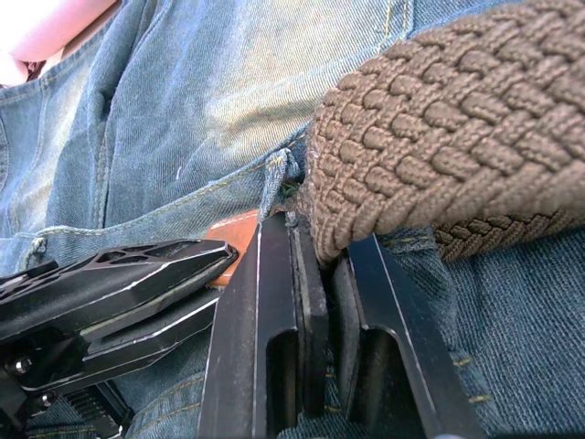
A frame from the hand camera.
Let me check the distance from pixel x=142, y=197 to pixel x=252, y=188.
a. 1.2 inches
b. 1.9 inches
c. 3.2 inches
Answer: c
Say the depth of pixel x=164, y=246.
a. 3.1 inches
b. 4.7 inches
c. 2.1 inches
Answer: b
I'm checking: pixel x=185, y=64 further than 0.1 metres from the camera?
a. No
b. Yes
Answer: b
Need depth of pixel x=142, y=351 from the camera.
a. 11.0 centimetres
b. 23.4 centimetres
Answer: a
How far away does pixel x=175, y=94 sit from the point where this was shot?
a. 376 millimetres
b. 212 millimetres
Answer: b
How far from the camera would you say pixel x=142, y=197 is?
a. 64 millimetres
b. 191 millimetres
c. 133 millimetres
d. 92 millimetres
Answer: b
